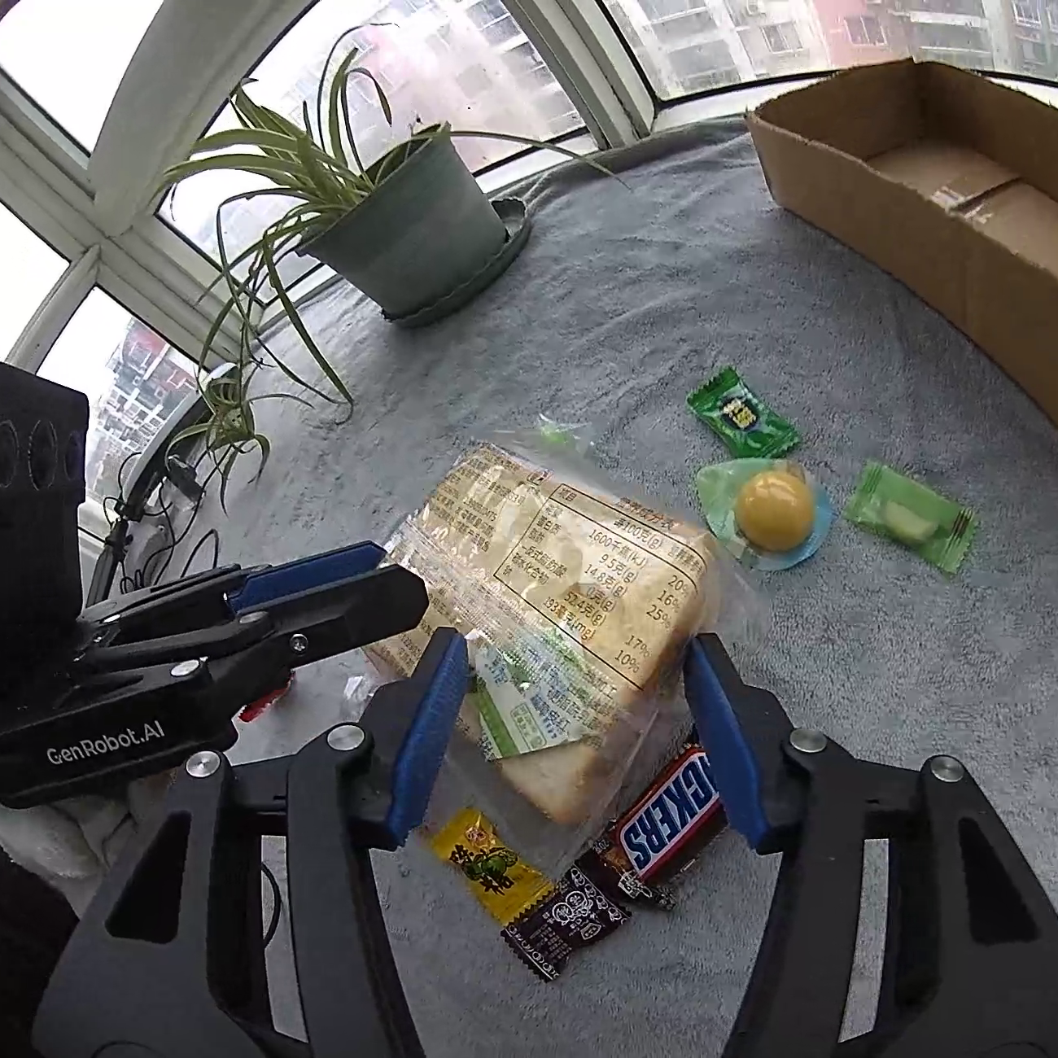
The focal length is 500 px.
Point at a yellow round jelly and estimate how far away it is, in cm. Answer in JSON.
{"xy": [777, 504], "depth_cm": 15.4}
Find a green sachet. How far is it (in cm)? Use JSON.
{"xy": [890, 504], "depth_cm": 14.6}
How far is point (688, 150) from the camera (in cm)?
30.9
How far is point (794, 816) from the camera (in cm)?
6.4
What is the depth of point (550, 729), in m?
0.115
